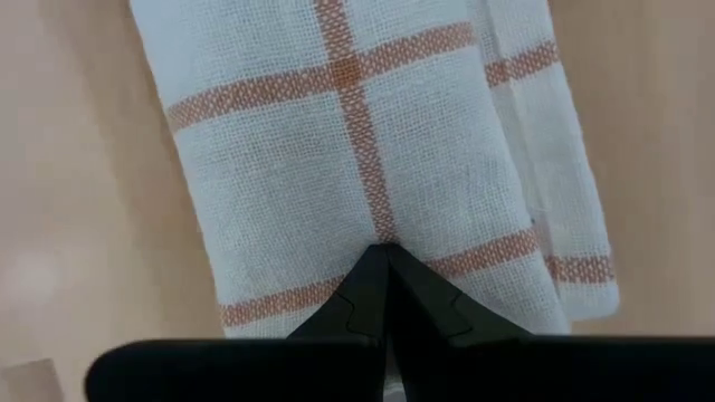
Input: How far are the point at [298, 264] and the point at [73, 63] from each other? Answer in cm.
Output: 9.6
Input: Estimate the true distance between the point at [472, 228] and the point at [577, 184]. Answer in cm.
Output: 3.3
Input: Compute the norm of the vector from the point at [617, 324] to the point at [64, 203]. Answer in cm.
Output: 18.2
